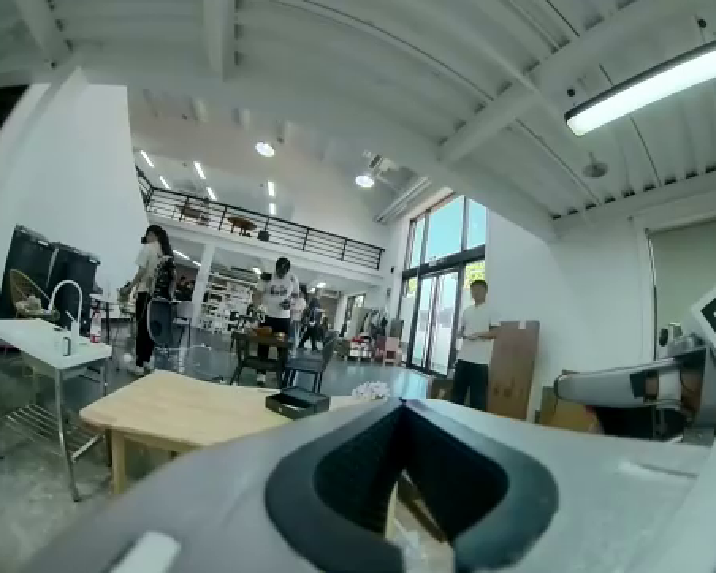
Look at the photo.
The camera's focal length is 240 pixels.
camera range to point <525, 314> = 2.708 m
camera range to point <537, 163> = 1.626 m
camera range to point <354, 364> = 5.359 m
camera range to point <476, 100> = 1.290 m
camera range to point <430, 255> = 5.799 m
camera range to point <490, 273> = 3.425 m
